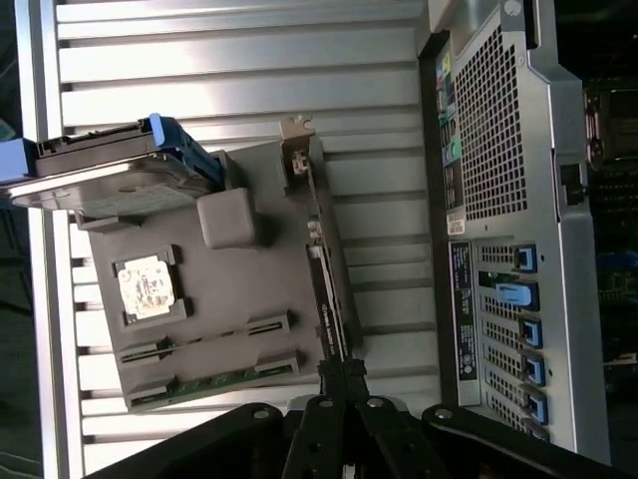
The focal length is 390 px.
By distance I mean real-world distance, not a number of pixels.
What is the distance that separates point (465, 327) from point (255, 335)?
17.8 centimetres

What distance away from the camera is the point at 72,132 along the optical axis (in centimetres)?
35.4

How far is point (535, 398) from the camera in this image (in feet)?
0.683

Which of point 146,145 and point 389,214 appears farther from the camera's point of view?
point 389,214

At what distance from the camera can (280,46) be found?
353mm

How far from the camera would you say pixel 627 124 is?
33.4cm

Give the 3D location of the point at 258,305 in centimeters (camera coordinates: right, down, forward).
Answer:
(-5.2, 5.4, 34.3)

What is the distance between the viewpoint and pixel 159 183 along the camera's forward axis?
0.238 meters

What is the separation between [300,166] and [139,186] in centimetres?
10.4

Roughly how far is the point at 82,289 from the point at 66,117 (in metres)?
0.157

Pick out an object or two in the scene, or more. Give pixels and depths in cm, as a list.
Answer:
- dark expansion card (325, 269): 27.1 cm

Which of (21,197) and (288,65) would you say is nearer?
(21,197)

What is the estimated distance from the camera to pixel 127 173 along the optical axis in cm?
20.4

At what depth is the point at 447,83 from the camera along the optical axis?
314mm

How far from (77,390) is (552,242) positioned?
1.281 ft

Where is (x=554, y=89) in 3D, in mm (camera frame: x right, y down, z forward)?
(114, -74, 186)

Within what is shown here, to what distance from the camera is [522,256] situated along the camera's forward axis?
0.713ft

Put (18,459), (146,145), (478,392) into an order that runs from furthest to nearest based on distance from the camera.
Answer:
(18,459) > (478,392) > (146,145)
